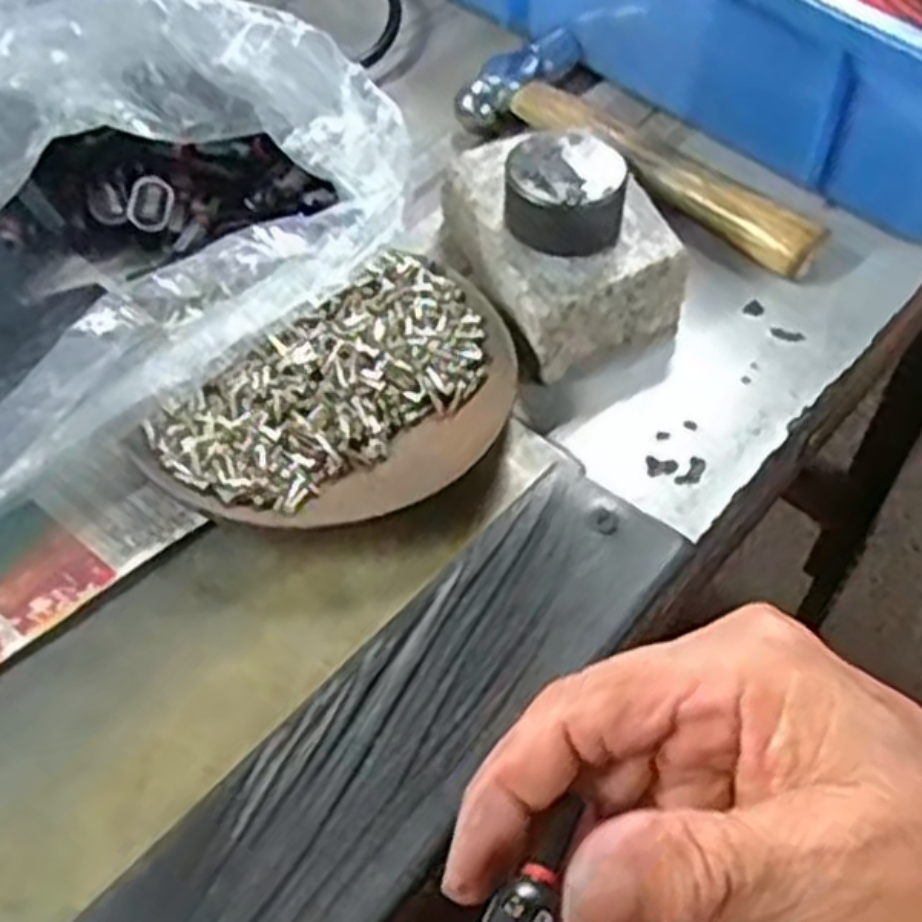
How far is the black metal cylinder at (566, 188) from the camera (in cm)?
34.3
